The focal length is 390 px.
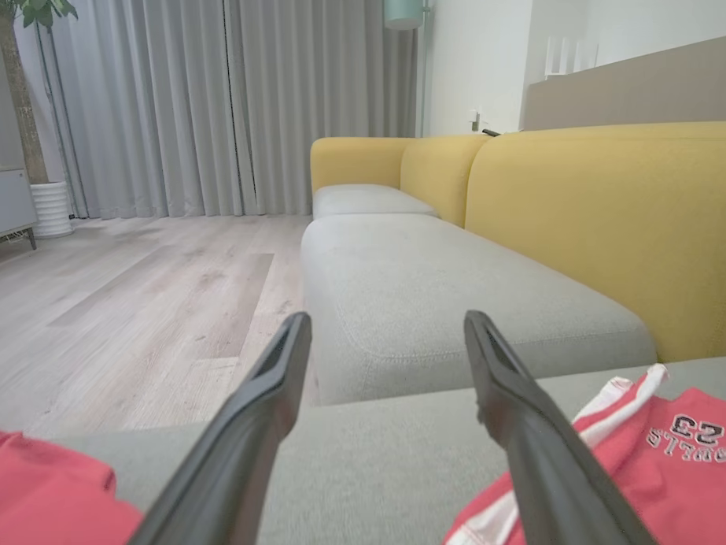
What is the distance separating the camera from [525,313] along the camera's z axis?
621mm

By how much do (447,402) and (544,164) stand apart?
2.986 feet

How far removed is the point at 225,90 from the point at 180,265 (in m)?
1.836

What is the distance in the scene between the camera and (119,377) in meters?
1.068

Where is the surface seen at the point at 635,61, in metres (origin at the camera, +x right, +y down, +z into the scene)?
(0.801, -0.621, 1.084)

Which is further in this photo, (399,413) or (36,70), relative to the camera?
(36,70)

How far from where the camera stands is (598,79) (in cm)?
124.1

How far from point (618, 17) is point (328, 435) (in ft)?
6.277

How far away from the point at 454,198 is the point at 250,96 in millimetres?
2335

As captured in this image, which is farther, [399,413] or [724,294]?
[724,294]

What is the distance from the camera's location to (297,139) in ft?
11.089

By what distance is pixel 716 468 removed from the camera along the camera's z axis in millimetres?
240

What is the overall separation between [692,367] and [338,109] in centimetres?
332.7

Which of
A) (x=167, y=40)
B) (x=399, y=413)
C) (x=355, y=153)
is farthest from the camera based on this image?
(x=167, y=40)

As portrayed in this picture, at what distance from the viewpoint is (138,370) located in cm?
110.6

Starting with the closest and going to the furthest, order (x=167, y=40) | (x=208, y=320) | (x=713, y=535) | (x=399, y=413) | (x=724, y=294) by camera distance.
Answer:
1. (x=713, y=535)
2. (x=399, y=413)
3. (x=724, y=294)
4. (x=208, y=320)
5. (x=167, y=40)

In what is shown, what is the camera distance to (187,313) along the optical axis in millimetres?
1475

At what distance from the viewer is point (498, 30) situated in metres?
1.878

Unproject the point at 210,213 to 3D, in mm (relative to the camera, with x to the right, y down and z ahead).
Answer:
(-1331, -509, 3462)

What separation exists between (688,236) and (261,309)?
4.343 ft

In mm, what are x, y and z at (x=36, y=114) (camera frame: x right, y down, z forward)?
(-2416, -1169, 2930)

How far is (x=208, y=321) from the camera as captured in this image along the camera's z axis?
4.613 feet

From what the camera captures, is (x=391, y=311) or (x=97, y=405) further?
(x=97, y=405)
